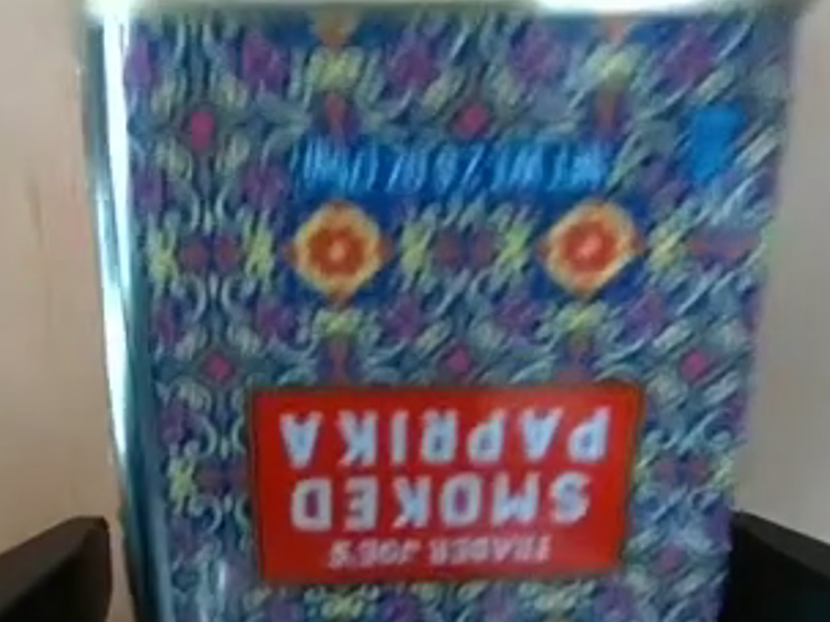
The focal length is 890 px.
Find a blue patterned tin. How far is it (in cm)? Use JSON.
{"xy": [436, 363], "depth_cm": 7.9}
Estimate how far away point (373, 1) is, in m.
0.068
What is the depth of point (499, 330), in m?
0.078
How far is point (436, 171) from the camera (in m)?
0.073
